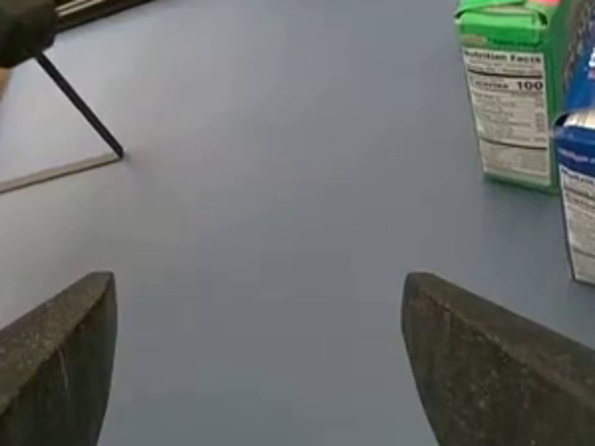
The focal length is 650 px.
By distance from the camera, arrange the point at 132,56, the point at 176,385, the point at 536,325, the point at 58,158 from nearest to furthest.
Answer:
the point at 536,325, the point at 176,385, the point at 58,158, the point at 132,56

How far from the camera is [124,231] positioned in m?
0.462

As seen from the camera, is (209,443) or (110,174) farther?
(110,174)

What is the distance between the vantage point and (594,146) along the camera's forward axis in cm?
23.8

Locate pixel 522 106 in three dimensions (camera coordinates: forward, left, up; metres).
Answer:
(0.315, -0.103, 0.055)

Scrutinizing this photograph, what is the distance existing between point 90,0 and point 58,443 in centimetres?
66.6

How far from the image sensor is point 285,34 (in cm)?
52.7

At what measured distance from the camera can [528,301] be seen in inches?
13.28

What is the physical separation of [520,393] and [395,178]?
333 mm

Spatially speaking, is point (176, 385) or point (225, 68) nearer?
point (176, 385)

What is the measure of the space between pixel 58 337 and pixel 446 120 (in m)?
0.371

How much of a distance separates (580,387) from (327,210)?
1.116ft

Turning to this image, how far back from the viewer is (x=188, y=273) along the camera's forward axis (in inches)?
16.52

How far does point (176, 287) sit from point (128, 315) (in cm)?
3.7

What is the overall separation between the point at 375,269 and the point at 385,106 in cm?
12.6

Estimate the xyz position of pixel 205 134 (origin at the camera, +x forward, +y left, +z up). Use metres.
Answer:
(0.491, 0.071, 0.068)

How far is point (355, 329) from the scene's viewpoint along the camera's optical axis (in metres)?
0.358

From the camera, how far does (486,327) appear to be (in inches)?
3.46

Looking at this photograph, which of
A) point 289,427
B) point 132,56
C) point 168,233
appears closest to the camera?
point 289,427

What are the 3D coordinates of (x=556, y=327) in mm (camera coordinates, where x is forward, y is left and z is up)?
(327, -120, -49)

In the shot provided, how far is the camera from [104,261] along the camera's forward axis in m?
0.452

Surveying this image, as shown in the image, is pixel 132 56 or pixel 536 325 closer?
pixel 536 325

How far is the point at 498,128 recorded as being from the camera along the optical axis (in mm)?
337
